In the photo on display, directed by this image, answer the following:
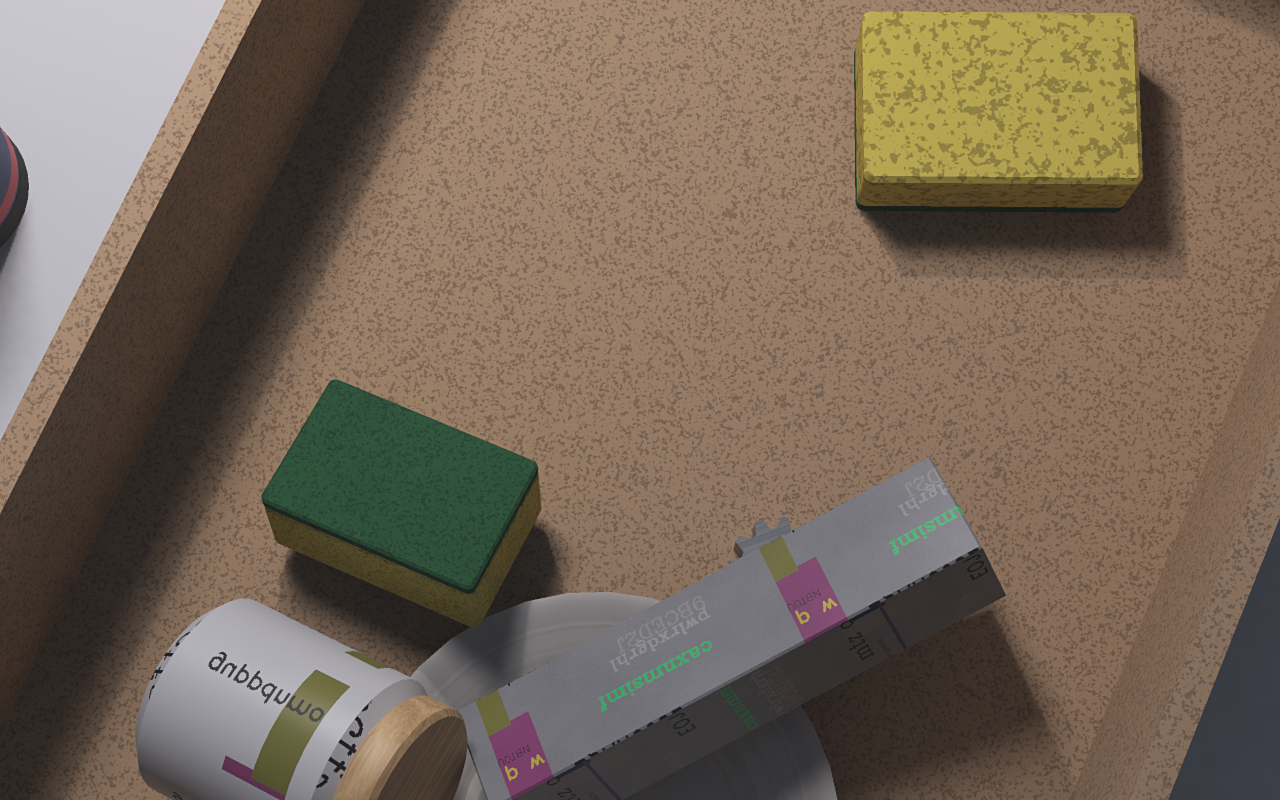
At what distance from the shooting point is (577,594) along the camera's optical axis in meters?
0.85

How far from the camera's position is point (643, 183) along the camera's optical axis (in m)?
0.91

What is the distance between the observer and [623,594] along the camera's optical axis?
0.85m

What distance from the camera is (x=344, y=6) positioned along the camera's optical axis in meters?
0.90

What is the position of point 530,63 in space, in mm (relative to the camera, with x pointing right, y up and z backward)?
(-44, 135, -917)

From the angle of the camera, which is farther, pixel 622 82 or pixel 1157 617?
pixel 622 82

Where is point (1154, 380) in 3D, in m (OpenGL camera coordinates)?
(0.200, 0.008, -0.890)

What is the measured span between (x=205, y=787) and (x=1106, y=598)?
0.34 metres

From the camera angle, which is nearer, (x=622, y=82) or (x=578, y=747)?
(x=578, y=747)

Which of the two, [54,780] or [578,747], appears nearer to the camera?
[578,747]

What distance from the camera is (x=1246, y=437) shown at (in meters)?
0.82

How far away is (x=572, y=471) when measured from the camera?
0.88m

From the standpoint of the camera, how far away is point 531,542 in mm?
878

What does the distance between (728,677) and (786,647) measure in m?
0.02

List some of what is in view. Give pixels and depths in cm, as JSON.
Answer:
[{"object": "sponge", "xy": [403, 502], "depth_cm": 83.0}]

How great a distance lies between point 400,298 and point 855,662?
0.23 meters

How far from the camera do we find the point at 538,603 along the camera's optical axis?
2.797 ft

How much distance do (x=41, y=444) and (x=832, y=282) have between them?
310 millimetres
